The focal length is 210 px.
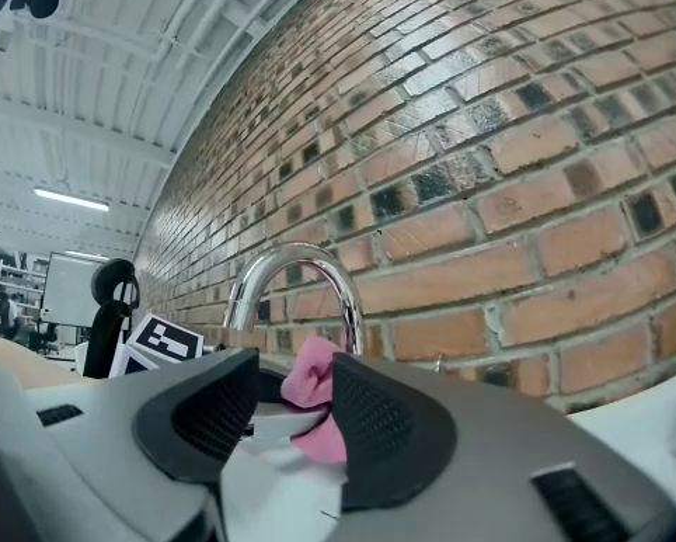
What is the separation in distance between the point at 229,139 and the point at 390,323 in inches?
34.35

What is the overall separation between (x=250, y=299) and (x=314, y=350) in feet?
0.242

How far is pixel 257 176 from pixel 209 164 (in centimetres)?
50.8

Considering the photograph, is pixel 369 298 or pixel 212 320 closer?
pixel 369 298

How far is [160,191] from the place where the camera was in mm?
1751

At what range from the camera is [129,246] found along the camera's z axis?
305.7 centimetres

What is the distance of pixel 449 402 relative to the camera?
63mm

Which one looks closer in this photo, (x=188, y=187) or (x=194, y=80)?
(x=188, y=187)

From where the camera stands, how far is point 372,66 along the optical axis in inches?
12.68

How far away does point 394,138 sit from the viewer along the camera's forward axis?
294 mm

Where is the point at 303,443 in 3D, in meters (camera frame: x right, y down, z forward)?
(-0.027, 0.171, 0.180)

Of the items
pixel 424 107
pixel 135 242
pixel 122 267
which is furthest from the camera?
pixel 135 242

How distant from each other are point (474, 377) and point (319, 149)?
1.452 feet

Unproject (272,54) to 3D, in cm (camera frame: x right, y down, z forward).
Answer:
(-23.3, -90.9, 59.6)

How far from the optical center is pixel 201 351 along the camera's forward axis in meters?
0.166

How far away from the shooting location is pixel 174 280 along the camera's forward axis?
0.873 meters

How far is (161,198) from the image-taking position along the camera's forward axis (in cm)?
156.6
